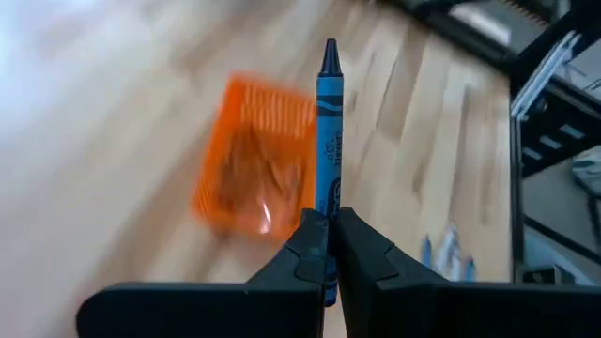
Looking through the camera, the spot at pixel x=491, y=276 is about 14 inches away.
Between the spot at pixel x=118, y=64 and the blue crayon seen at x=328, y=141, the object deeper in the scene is the spot at pixel x=118, y=64.
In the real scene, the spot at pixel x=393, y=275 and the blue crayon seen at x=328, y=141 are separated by 2 inches, point to point.
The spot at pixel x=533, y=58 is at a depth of 21 inches.
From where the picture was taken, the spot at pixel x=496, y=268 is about 14 inches away.
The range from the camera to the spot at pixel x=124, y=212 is 10 inches.
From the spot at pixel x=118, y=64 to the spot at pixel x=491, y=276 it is 19 inches.
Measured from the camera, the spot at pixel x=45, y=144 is 11 inches away.
